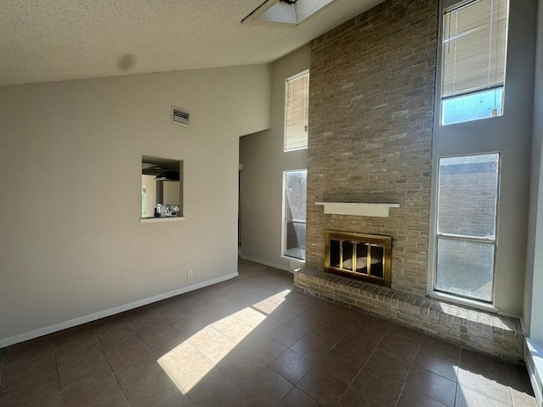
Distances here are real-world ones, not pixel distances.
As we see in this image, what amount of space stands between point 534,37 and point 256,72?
163 inches

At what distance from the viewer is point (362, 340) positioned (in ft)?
8.61

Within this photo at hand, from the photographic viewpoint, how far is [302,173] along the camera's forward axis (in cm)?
490

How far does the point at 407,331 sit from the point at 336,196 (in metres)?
2.21

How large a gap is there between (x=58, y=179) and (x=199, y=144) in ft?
6.38

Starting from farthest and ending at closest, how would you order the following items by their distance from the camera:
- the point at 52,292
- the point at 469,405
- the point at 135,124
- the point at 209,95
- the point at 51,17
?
1. the point at 209,95
2. the point at 135,124
3. the point at 52,292
4. the point at 469,405
5. the point at 51,17

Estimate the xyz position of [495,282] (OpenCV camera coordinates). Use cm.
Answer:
(269, 94, 271)

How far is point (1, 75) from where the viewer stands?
80.9 inches

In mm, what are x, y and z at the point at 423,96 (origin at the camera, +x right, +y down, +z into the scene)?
(2134, -1493, 3192)

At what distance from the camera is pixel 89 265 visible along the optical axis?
283cm

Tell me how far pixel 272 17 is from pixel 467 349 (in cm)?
458

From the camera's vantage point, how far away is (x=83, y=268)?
9.16ft

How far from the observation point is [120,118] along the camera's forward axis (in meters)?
3.05

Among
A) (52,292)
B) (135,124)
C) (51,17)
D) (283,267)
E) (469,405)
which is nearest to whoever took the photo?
(51,17)

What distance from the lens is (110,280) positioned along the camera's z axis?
3013 millimetres

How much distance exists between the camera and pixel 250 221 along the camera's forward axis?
5860mm

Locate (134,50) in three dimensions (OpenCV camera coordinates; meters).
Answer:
(-1.43, -1.60, 2.38)

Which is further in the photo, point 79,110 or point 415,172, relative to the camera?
point 415,172

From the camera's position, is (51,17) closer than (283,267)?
Yes

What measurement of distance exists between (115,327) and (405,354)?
335 centimetres

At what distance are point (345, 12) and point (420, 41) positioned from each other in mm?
1308

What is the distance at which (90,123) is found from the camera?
9.23 ft

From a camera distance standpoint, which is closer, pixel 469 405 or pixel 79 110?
pixel 469 405
